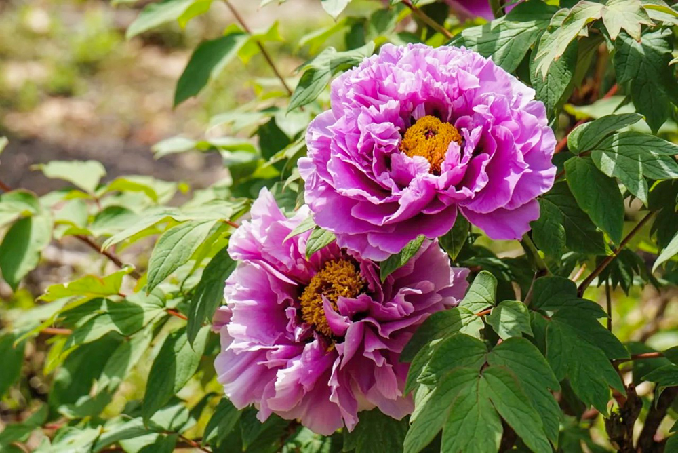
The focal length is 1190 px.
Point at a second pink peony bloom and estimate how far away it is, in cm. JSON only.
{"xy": [427, 150], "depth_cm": 73.8}
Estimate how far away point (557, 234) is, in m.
0.75
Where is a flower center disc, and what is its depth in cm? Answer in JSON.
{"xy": [330, 289], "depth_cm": 78.6}
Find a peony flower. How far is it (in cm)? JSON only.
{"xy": [321, 323], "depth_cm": 78.3}
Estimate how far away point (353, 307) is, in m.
0.77
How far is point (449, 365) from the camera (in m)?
0.71
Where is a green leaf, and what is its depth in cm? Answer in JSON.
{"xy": [531, 378], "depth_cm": 70.1}
